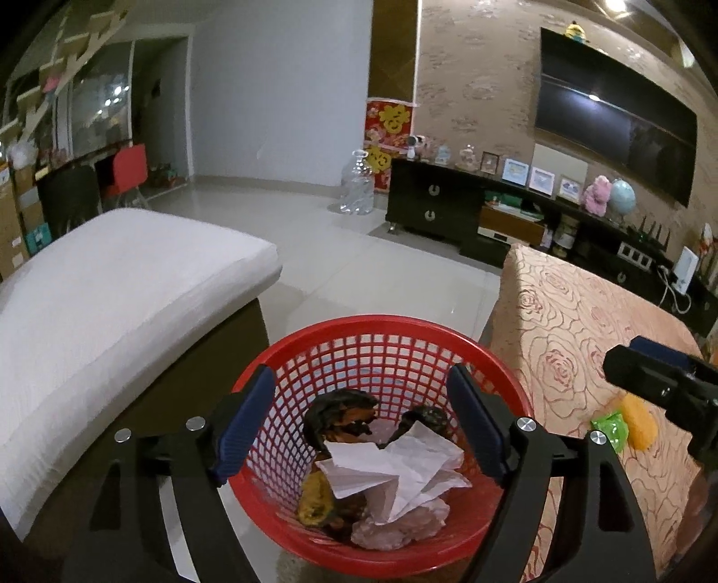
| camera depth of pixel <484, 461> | 7.0 centimetres. |
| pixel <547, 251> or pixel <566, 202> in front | Pixel <566, 202>. |
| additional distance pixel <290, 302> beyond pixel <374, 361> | 76.2 centimetres. |
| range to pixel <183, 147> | 263.1 centimetres. |
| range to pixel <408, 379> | 26.2 centimetres. |
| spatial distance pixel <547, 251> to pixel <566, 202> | 37.5 centimetres. |
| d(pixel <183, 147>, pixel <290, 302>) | 321.7 centimetres. |
